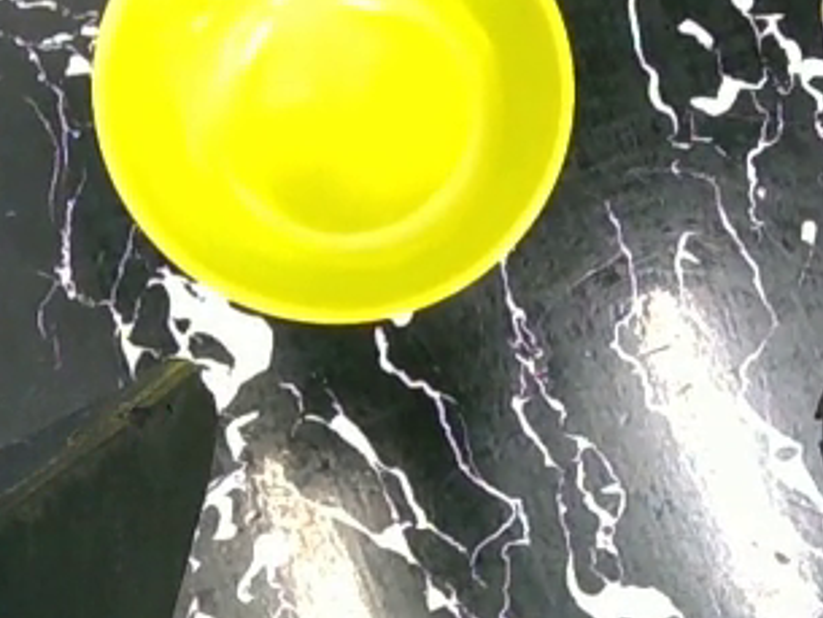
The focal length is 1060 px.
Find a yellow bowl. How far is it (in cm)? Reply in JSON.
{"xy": [335, 63], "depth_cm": 28.9}
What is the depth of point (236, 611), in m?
0.290
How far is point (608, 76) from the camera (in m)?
0.311
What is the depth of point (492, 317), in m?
0.303
